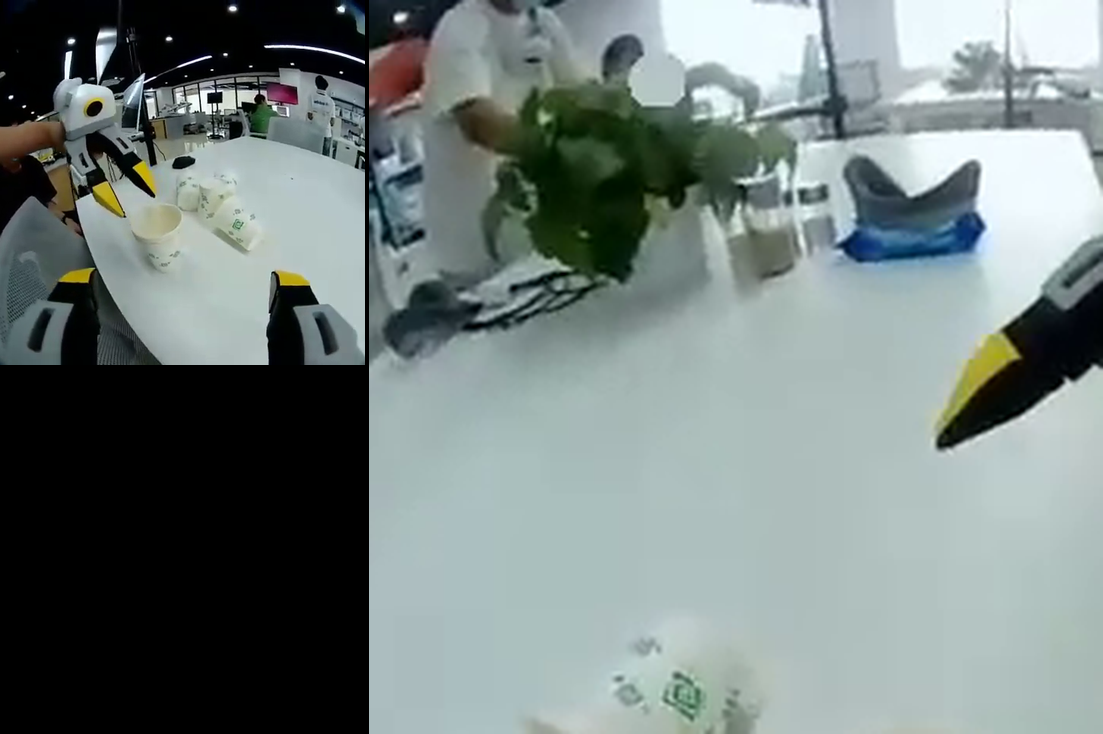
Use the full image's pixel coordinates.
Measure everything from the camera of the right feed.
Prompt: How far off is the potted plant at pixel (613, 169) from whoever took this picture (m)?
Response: ~0.723 m

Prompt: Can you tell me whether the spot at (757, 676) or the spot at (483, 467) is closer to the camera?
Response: the spot at (757, 676)

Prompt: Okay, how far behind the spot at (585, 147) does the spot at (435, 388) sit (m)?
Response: ~0.115 m

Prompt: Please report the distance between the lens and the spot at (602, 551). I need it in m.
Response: ~0.425 m

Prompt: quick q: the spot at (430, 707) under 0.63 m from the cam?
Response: yes

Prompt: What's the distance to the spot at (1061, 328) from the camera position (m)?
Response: ~0.230 m

